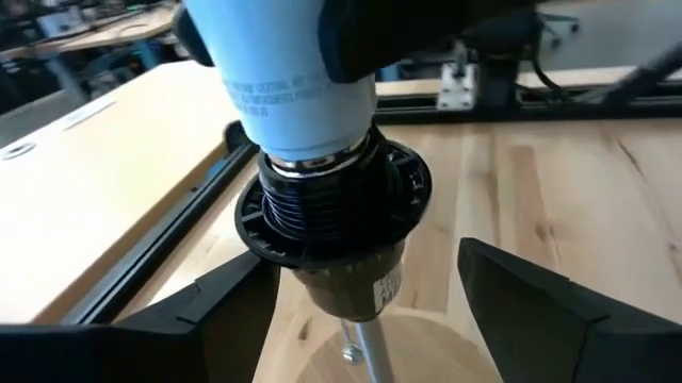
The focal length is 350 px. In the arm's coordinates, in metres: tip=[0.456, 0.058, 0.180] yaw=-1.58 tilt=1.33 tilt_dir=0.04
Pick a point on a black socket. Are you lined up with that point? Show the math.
Black socket: at (333, 217)
Going straight down, the gripper lands: below the image
Error right in the image ≈ -0.007 m
Error up in the image ≈ -0.017 m, ignoring height (the point only appears above the landing spot because of the viewpoint)
Image right, in the arm's axes = (cos(yaw), sin(yaw)) = (cos(-1.58), sin(-1.58)) = (-0.009, -1.000)
Image up, in the arm's axes = (-sin(yaw), cos(yaw)) = (1.000, -0.009)
Move = error right × image right + error up × image up = -0.007 × (-0.009, -1.000) + (-0.017) × (1.000, -0.009) = (-0.017, 0.007) m
Goal = tip + move = (0.456, 0.058) + (-0.017, 0.007) = (0.439, 0.065) m
Length of the move = √((-0.017)² + 0.007²) = 0.018 m
Lined up (within 0.02 m)? 0.018 < 0.02, so yes
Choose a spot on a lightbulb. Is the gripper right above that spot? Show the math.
Lightbulb: at (283, 73)
Going straight down, the gripper lands: below the image
Error right in the image ≈ -0.008 m
Error up in the image ≈ -0.017 m, ignoring height (the point only appears above the landing spot because of the viewpoint)
Image right, in the arm's axes = (cos(yaw), sin(yaw)) = (cos(-1.58), sin(-1.58)) = (-0.009, -1.000)
Image up, in the arm's axes = (-sin(yaw), cos(yaw)) = (1.000, -0.009)
Move = error right × image right + error up × image up = -0.008 × (-0.009, -1.000) + (-0.017) × (1.000, -0.009) = (-0.017, 0.008) m
Goal = tip + move = (0.456, 0.058) + (-0.017, 0.008) = (0.439, 0.066) m
Length of the move = √((-0.017)² + 0.008²) = 0.019 m
Lined up (within 0.02 m)? 0.019 < 0.02, so yes
